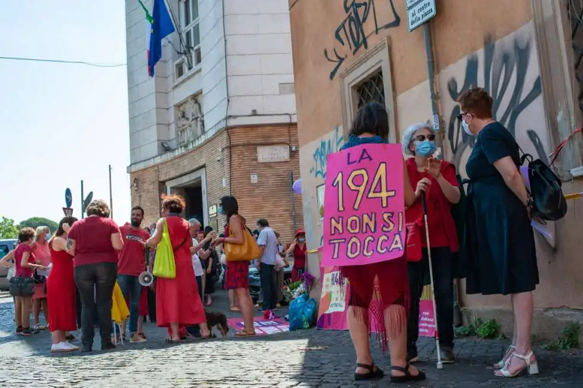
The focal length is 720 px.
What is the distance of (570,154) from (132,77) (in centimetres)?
2458

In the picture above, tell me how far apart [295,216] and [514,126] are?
53.0 ft

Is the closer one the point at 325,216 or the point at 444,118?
the point at 325,216

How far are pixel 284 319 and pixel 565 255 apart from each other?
259 inches

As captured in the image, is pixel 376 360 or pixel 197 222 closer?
pixel 376 360

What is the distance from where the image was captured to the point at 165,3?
26.1 metres

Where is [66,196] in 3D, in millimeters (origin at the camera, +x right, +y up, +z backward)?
(-6072, -73, -19531)

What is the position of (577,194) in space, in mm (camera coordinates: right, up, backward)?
(2215, -2, -5594)

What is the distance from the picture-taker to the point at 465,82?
7.21 metres

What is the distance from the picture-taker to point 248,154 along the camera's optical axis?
22500 mm

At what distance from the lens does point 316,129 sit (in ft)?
36.0

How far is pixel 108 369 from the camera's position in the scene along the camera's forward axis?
20.2 ft

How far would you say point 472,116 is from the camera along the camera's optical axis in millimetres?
4992

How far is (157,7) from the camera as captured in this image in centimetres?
2514

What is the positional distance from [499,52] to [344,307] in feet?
11.2

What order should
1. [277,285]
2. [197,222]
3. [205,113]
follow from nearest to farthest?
[197,222]
[277,285]
[205,113]

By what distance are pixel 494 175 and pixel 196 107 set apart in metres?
21.4

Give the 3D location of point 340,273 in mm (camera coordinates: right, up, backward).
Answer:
(323, -525, -4801)

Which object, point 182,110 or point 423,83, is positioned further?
point 182,110

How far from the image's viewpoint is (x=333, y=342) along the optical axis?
7.29 meters

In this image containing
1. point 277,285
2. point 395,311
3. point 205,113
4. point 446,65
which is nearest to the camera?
point 395,311

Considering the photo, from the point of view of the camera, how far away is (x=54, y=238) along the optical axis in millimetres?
8938

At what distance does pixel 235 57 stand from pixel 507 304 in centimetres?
1735
